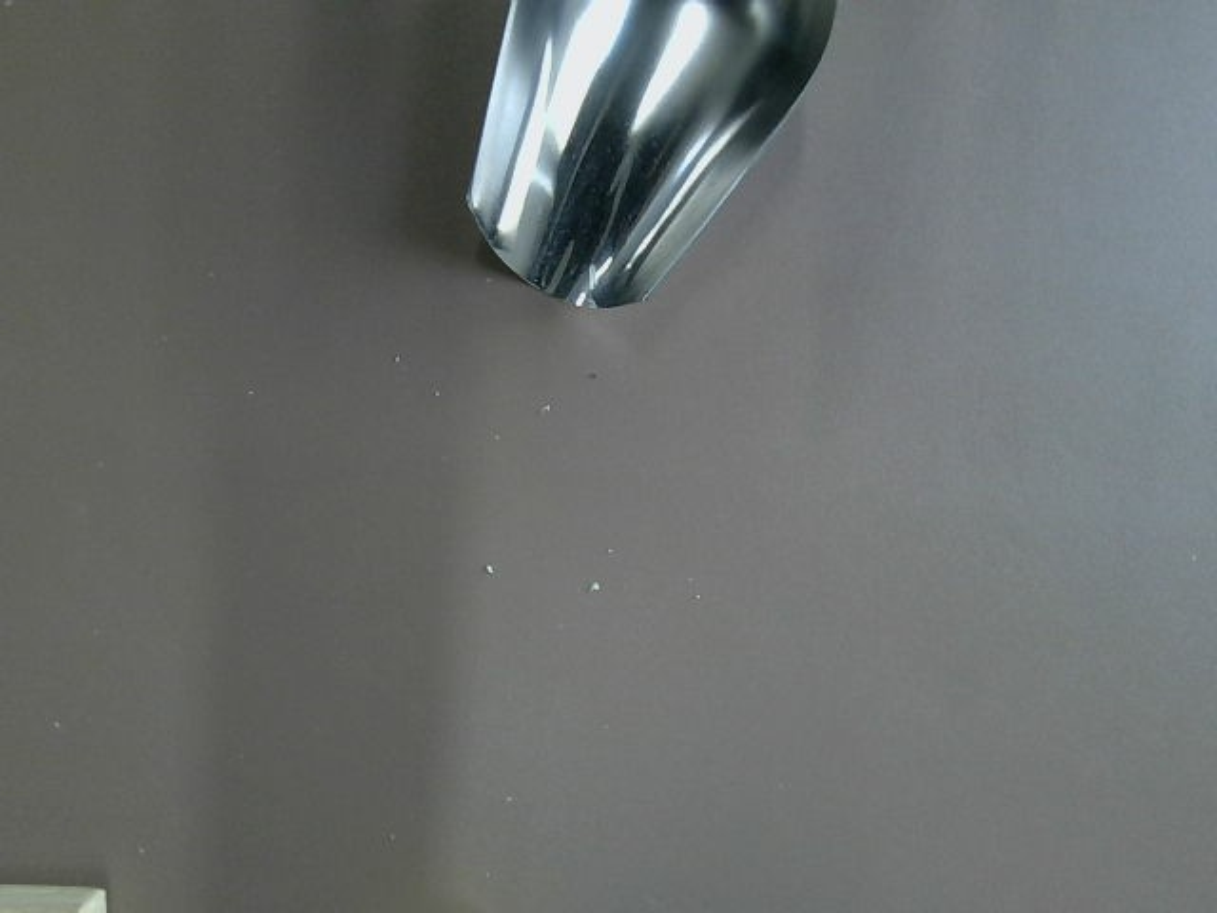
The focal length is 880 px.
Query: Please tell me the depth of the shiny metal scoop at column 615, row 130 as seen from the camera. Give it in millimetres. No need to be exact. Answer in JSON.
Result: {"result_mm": 291}
